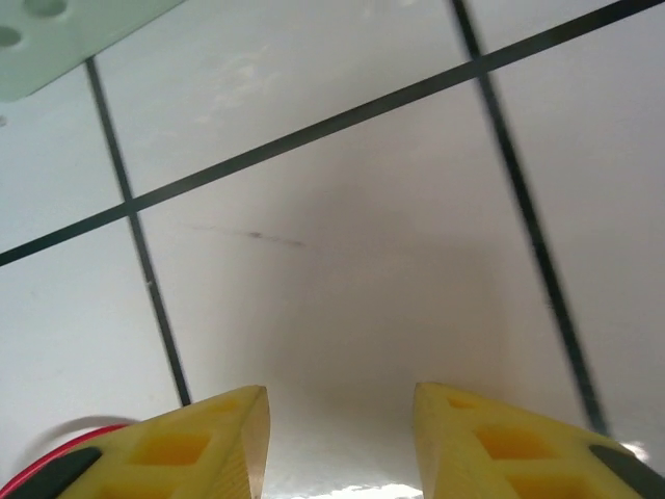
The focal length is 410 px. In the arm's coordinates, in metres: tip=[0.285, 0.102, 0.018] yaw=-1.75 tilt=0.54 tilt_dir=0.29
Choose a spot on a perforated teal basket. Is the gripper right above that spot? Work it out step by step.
Perforated teal basket: pixel (49, 36)
Spot straight below the gripper: (352, 390)
Offset right in the image: about -0.071 m
Offset up in the image: about 0.091 m
Image right, in the arm's axes = (cos(yaw), sin(yaw)) = (cos(-1.75), sin(-1.75)) = (-0.178, -0.984)
Image up, in the arm's axes = (-sin(yaw), cos(yaw)) = (0.984, -0.178)
Move = offset right * image right + offset up * image up = -0.071 * (-0.178, -0.984) + 0.091 * (0.984, -0.178) = (0.102, 0.054) m
Goal = tip + move = (0.285, 0.102) + (0.102, 0.054) = (0.387, 0.156) m
Length of the move = sqrt(0.102^2 + 0.054^2) = 0.115 m
Lined up (within 0.02 m)? 0.115 >= 0.02, so no
